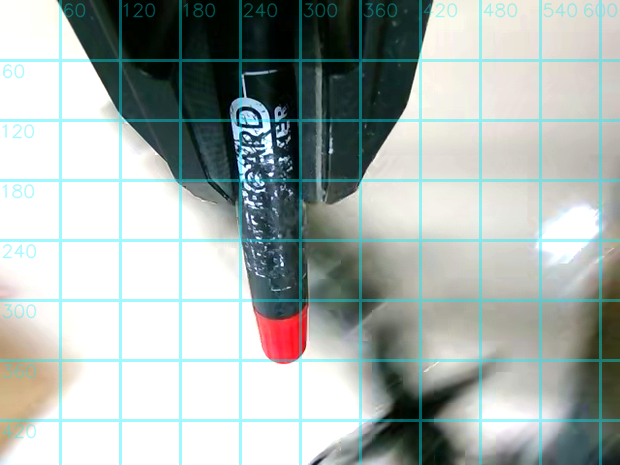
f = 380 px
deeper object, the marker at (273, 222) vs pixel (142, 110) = marker at (273, 222)
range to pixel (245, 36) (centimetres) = 6.2
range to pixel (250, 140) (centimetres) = 7.1
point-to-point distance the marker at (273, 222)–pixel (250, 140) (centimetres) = 2.1
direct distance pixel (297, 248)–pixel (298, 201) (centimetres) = 1.4
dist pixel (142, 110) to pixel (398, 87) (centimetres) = 4.1
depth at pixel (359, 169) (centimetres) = 7.4
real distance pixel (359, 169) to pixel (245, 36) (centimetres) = 3.1
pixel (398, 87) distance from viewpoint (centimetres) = 6.0
